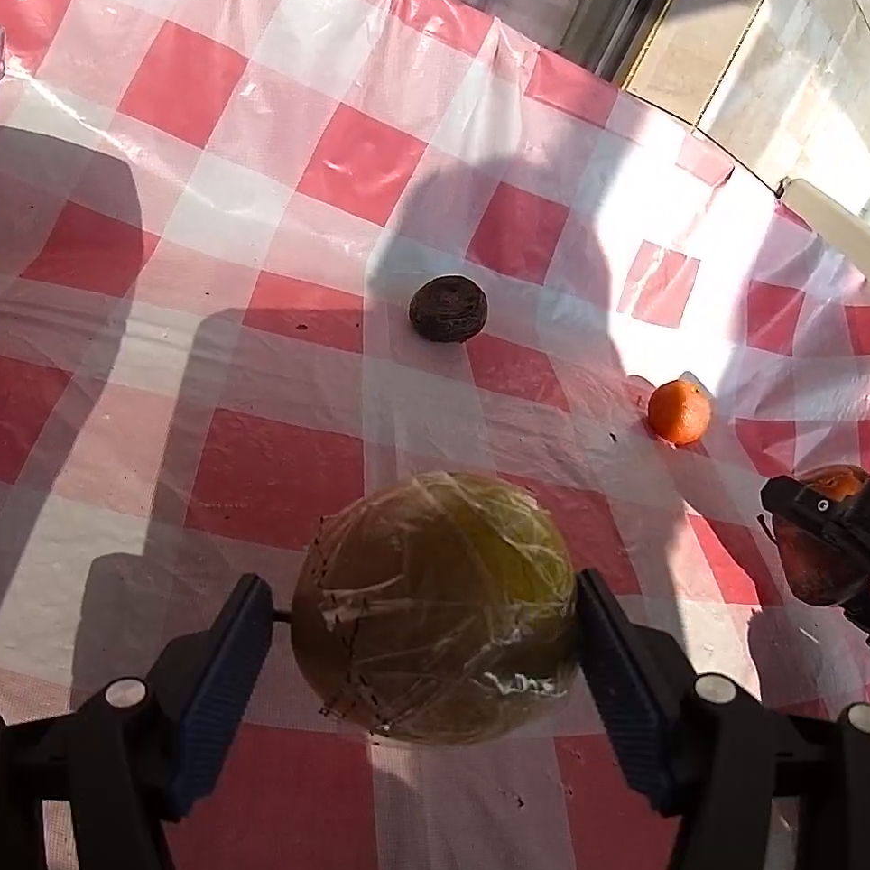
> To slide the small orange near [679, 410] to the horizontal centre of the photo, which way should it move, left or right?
Left.
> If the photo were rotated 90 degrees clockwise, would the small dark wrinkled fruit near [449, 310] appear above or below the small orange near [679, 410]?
Above.
